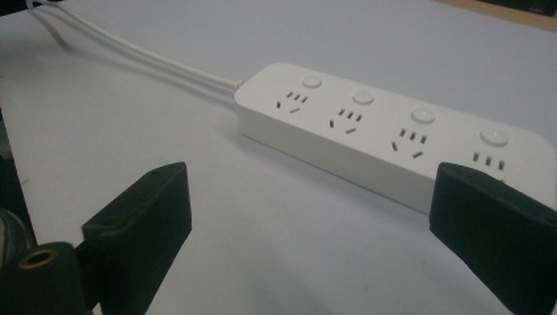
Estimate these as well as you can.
From the surface at (340, 68) to the surface at (206, 295) it is 23.6 cm.
The distance from the camera to the surface at (206, 295) is 14.9 cm.
Straight-line distance, the surface at (212, 272) to the surface at (313, 34): 28.9 cm.
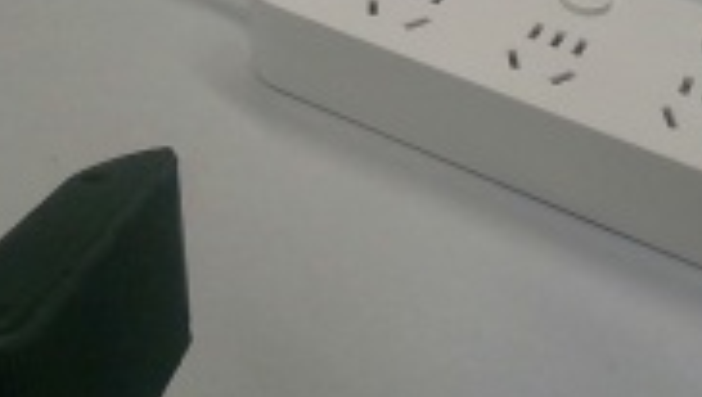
From the surface at (557, 48) to the surface at (206, 183) it is 9.9 cm.
The distance from the camera to the surface at (406, 125) is 22.6 cm.
Straight-line distance, the surface at (82, 383) to the surface at (399, 348): 12.2 cm.
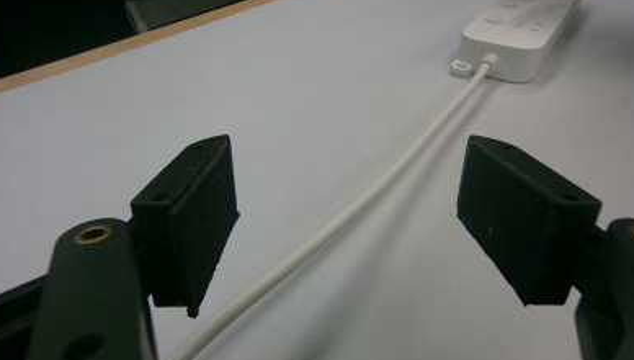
From the surface at (245, 352) to the surface at (142, 59) it is 36.1 cm.
The distance from the camera to the surface at (142, 59) is 40.0 cm.
Straight-line distance, the surface at (129, 22) to the surface at (602, 77): 170.3 cm.
